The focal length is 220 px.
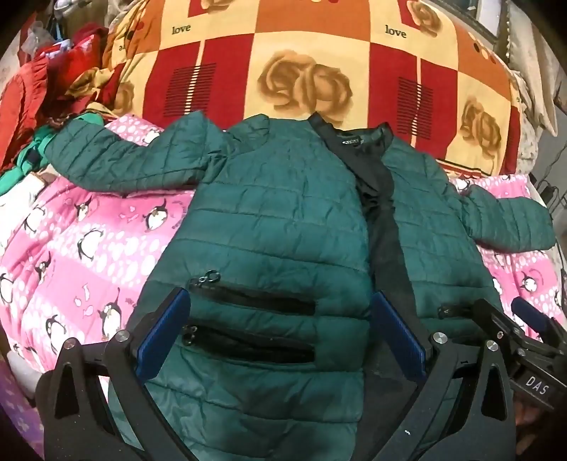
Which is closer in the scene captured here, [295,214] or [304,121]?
[295,214]

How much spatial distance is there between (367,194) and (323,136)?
0.171 m

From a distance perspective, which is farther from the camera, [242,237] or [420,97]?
[420,97]

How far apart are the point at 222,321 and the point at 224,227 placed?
9.9 cm

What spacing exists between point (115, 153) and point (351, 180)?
0.421m

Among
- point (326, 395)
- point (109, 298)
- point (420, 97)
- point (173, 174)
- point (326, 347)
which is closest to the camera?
point (326, 395)

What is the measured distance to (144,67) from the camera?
0.363m

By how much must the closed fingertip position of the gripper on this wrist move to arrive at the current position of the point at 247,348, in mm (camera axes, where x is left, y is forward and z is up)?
(25, 21, -55)

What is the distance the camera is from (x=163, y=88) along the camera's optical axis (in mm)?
388

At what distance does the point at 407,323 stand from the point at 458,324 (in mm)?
190

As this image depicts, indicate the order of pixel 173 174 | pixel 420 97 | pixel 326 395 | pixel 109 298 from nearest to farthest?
pixel 326 395 < pixel 109 298 < pixel 173 174 < pixel 420 97

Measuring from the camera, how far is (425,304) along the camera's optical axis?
186mm

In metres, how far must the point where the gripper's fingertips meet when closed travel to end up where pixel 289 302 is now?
0.057

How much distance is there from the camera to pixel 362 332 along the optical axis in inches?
6.48

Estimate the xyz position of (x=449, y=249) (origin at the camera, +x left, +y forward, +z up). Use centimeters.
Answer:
(-24.6, 24.9, -2.4)

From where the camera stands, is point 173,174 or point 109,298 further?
point 173,174

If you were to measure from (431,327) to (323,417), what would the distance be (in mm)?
140

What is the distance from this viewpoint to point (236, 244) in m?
0.213

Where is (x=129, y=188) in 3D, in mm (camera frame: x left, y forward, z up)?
(212, 249, 61)

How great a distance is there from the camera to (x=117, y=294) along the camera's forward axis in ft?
0.602

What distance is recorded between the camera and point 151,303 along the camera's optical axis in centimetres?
16.1

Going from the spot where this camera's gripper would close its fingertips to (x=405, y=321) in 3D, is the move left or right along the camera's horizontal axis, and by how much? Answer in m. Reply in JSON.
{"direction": "right", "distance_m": 0.053}

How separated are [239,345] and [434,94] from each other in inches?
24.50

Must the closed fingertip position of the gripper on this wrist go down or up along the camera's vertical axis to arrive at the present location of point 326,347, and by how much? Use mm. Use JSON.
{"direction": "down", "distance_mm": 57}

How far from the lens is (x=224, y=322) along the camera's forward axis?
16.4 cm

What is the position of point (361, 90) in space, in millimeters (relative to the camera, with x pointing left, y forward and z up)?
(-173, 375, 306)

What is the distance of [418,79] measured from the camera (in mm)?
345
